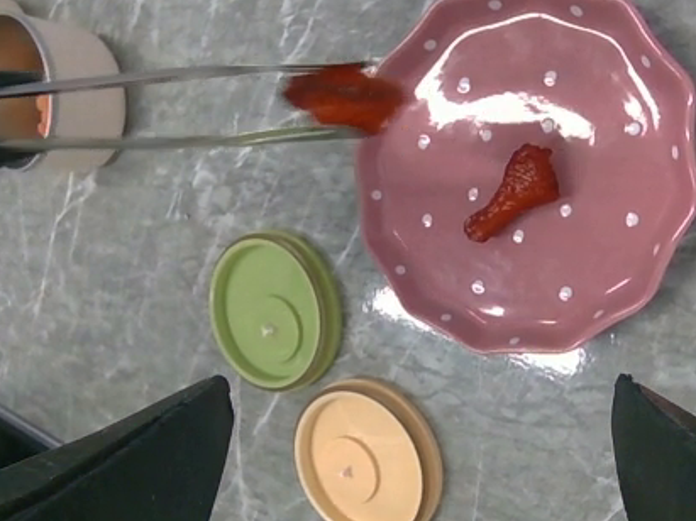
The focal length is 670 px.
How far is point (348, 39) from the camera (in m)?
0.411
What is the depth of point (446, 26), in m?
0.360
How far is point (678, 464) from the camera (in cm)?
10.6
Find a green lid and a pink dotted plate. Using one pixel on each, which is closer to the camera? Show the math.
Green lid: pixel (276, 310), depth ~ 45.9 cm
Pink dotted plate: pixel (539, 60), depth ~ 34.3 cm
Depths: 34.3 < 45.9
Closer to the camera: pink dotted plate
